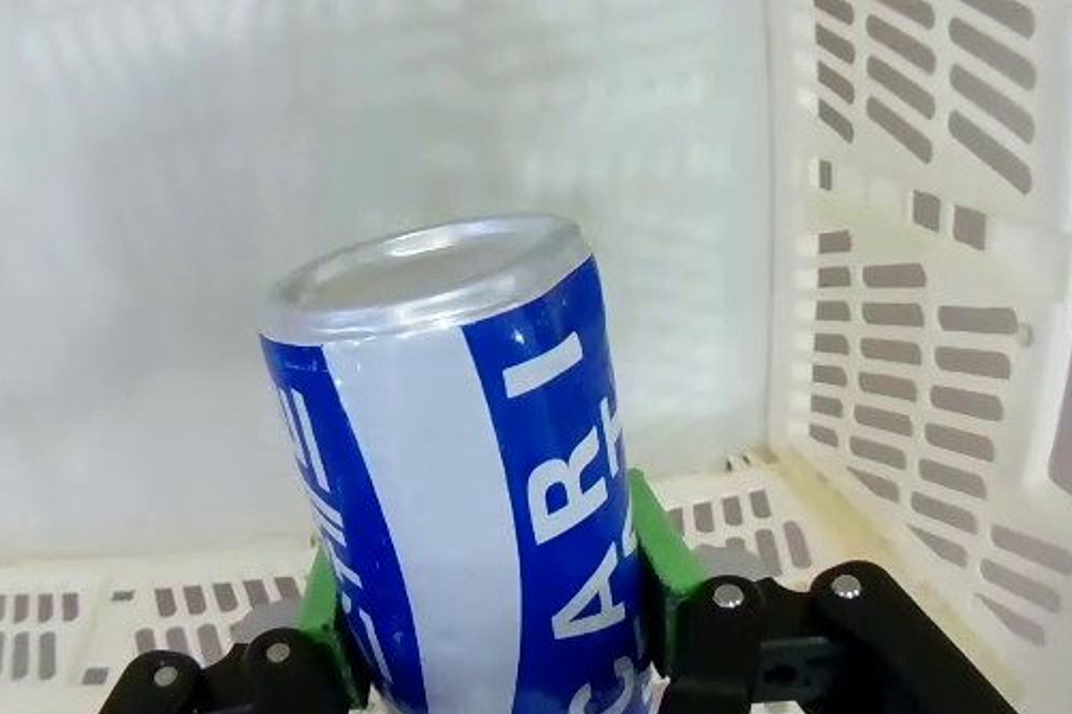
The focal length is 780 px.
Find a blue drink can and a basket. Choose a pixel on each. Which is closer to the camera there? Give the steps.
Blue drink can: at (437, 358), depth ≈ 9.5 cm
Basket: at (144, 37), depth ≈ 21.9 cm
Comparison: 9.5 < 21.9
Closer to the camera: blue drink can
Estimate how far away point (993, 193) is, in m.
0.153
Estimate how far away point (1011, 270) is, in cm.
15.0
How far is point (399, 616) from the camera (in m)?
0.103
